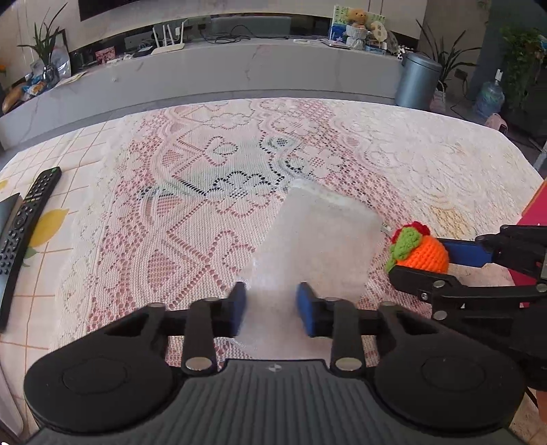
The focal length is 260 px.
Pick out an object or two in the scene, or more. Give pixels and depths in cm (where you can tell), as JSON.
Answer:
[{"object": "lace-covered table", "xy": [171, 205]}, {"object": "translucent white bubble-wrap pouch", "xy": [318, 246], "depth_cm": 18.2}]

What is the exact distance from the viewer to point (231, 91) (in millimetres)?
1355

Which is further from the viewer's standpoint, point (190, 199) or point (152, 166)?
point (152, 166)

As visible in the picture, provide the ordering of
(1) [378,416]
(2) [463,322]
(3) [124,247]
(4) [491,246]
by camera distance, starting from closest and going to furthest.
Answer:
(1) [378,416] < (2) [463,322] < (4) [491,246] < (3) [124,247]

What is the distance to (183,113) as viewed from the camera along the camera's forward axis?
1.057ft

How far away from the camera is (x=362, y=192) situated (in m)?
0.236

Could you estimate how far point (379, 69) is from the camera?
1.324 m

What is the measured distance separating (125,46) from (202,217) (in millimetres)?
1763

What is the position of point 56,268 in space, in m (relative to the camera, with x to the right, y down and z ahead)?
(-0.195, 0.034, 0.164)

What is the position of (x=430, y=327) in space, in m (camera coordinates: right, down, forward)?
(0.054, 0.034, 0.072)

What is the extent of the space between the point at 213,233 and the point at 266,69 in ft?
4.705

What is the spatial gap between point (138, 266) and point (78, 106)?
5.630ft

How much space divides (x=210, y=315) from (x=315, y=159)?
210 millimetres

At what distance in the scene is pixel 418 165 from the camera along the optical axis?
27.5 centimetres

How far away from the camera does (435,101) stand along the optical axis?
1377mm

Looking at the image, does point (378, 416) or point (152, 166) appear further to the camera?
point (152, 166)

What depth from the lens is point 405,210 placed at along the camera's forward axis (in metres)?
0.225

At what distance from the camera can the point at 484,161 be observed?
0.314m
